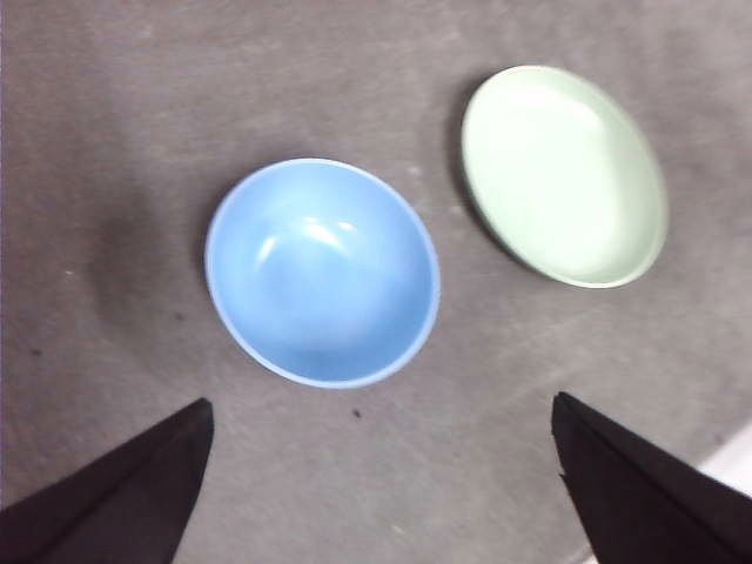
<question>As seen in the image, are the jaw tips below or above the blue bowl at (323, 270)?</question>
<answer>below</answer>
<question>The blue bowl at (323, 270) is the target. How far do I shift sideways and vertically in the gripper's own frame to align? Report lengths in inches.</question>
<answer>left by 1.6 in / down by 1.8 in</answer>
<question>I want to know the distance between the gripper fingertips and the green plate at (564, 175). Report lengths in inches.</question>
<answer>15.6 in</answer>
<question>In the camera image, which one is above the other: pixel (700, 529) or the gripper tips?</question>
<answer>the gripper tips</answer>
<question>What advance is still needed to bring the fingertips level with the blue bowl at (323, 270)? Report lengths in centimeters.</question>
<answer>22.9 cm</answer>
